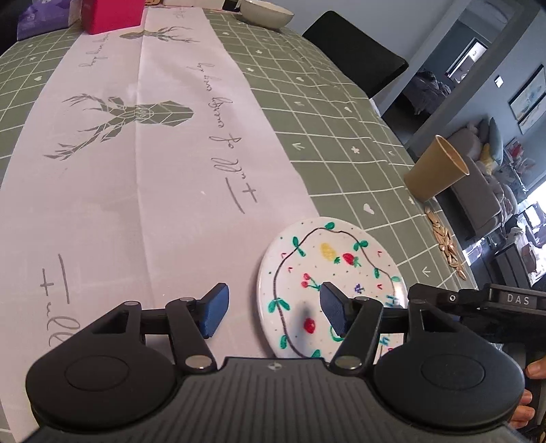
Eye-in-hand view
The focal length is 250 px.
What's the distance from my viewpoint to the grey-white bowl near (266, 12), in metres? Digits only.
Answer: 0.468
Depth estimate for the black chair near (355, 61), please. (in metres) Digits only.
Answer: 0.511
Determine whether the point at (234, 368) is positioned at a distance of less than 0.08 m from the camera.
Answer: Yes
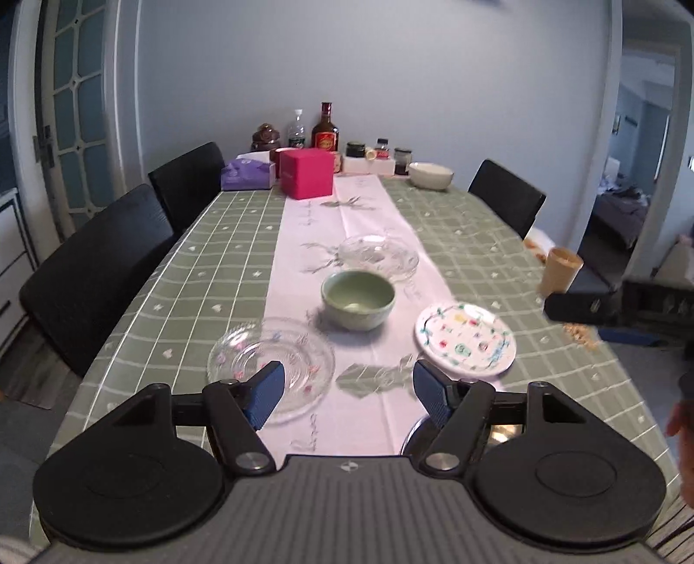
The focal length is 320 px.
What's the distance from my viewpoint to the green bowl near (358, 298), in metres? Digits only.
Answer: 0.456
Depth estimate for the white bowl near (430, 175), please. (in metres) Digits only.
Answer: 0.928
Determine whether the point at (578, 103) is positioned at a distance of less than 0.7 m from the camera.
Answer: No
